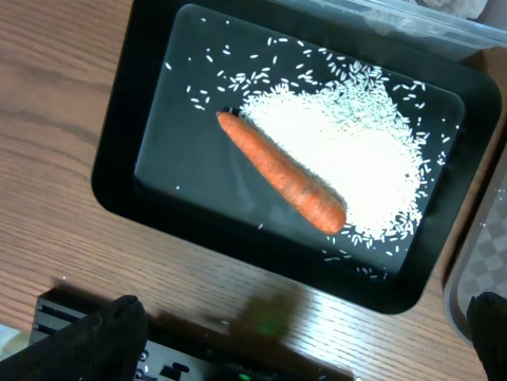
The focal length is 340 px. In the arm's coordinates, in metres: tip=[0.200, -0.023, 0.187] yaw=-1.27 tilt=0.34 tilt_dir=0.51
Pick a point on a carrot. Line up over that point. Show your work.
Carrot: pixel (303, 192)
Going straight down, the gripper lands at: (319, 207)
Offset right in the image ≈ -0.013 m
Offset up in the image ≈ 0.012 m
Image right, in the arm's axes = (cos(yaw), sin(yaw)) = (cos(-1.27), sin(-1.27)) = (0.296, -0.955)
Image up, in the arm's axes = (-sin(yaw), cos(yaw)) = (0.955, 0.296)
Move = offset right × image right + offset up × image up = -0.013 × (0.296, -0.955) + 0.012 × (0.955, 0.296) = (0.008, 0.016) m
New position = tip + move = (0.200, -0.023) + (0.008, 0.016) = (0.208, -0.007) m
Length of the move = √(0.008² + 0.016²) = 0.018 m
Lined up before the move (within 0.02 m)? 0.018 < 0.02, so yes
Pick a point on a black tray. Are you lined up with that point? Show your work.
Black tray: pixel (169, 186)
Going straight down, the gripper lands at: (319, 207)
Offset right in the image ≈ -0.134 m
Offset up in the image ≈ 0.011 m
Image right, in the arm's axes = (cos(yaw), sin(yaw)) = (cos(-1.27), sin(-1.27)) = (0.296, -0.955)
Image up, in the arm's axes = (-sin(yaw), cos(yaw)) = (0.955, 0.296)
Move = offset right × image right + offset up × image up = -0.134 × (0.296, -0.955) + 0.011 × (0.955, 0.296) = (-0.029, 0.131) m
New position = tip + move = (0.200, -0.023) + (-0.029, 0.131) = (0.171, 0.108) m
Length of the move = √((-0.029)² + 0.131²) = 0.134 m
Lined up (within 0.02 m)? 0.134 ≥ 0.02, so no
